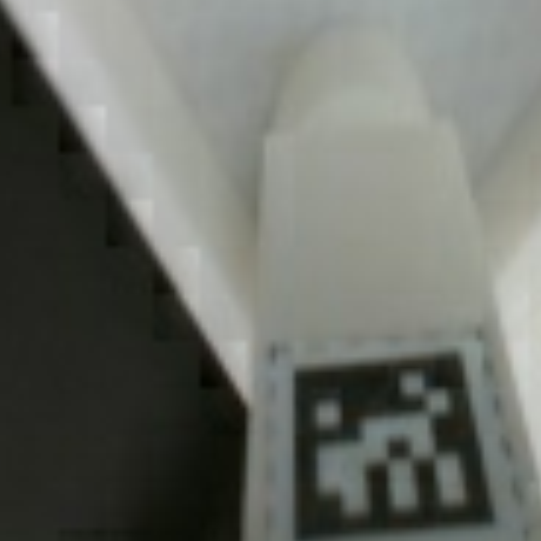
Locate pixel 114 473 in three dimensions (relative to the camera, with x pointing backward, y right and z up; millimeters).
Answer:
(-202, -33, -24)

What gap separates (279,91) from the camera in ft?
0.58

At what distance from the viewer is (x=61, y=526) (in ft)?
0.67

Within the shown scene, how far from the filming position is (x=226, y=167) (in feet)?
0.60

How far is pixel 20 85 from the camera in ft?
0.60

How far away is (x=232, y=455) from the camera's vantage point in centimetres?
20.0

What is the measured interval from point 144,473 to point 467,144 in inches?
3.09

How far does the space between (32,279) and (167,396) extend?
0.099 feet

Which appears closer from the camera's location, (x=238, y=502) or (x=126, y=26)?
(x=126, y=26)

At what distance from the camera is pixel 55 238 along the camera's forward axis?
19.0 centimetres

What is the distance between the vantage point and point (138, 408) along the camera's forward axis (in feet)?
0.65

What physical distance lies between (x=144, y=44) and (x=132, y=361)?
0.134 ft

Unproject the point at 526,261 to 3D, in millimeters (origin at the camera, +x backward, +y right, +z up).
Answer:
(-157, 44, 1)

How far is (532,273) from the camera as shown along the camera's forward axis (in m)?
0.16

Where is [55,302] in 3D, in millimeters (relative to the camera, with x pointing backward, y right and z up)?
(-193, -43, -3)

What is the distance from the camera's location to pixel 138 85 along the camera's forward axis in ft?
0.53
